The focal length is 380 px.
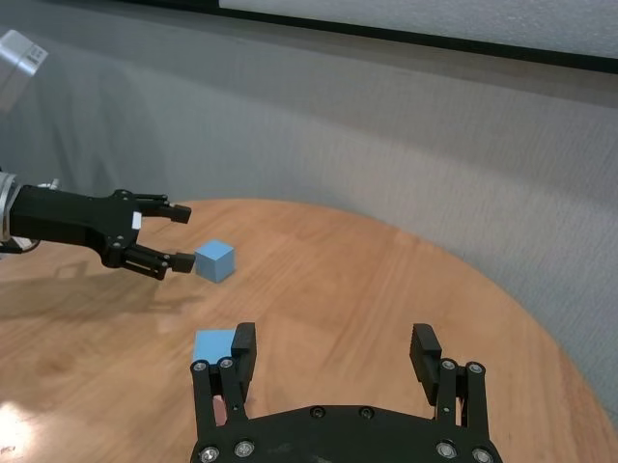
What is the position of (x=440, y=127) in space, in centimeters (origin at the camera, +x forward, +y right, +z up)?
(46.1, 16.0, 12.9)

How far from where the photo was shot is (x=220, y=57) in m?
0.655

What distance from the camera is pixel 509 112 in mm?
408

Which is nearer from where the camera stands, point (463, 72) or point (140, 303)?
point (140, 303)

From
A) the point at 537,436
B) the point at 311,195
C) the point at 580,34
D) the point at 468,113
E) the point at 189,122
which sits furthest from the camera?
the point at 189,122

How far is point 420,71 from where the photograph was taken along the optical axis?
0.453 m

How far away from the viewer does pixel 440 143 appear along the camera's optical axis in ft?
1.534

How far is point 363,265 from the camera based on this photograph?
18.13 inches

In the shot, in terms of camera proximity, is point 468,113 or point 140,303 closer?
point 140,303

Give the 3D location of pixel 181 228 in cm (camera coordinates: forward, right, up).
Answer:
(49.5, -16.6, 0.7)

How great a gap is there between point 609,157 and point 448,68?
0.188m

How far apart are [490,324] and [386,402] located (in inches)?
6.20

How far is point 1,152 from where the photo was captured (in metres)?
1.871

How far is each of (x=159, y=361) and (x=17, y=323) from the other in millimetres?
138

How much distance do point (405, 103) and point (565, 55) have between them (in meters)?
0.178

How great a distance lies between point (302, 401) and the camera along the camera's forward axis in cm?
29.2

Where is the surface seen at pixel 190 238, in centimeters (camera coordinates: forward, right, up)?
(47.7, -14.8, -0.6)

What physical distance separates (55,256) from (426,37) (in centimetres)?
47.4

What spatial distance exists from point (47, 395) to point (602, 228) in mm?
523

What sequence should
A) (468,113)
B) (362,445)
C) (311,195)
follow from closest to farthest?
(362,445)
(468,113)
(311,195)

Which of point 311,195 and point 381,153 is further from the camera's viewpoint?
point 311,195

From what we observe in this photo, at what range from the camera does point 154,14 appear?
0.725 meters

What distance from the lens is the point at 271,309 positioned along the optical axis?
380 mm
